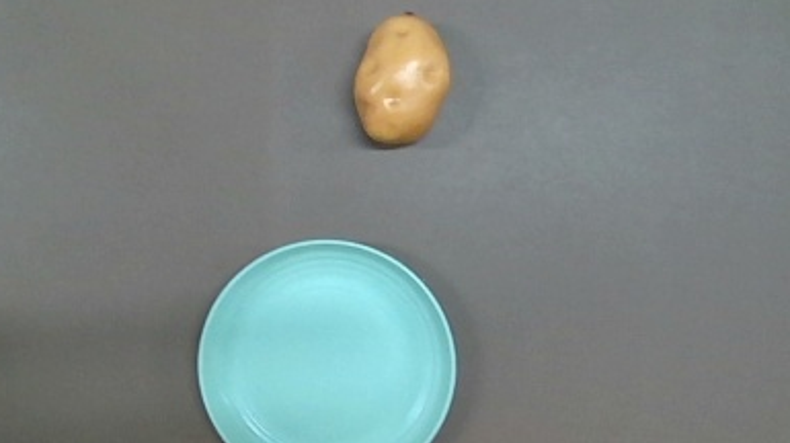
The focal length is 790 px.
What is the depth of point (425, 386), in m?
0.624
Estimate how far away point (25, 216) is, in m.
0.612
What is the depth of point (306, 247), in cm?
60.3
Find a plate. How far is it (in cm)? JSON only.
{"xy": [325, 341], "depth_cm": 62.1}
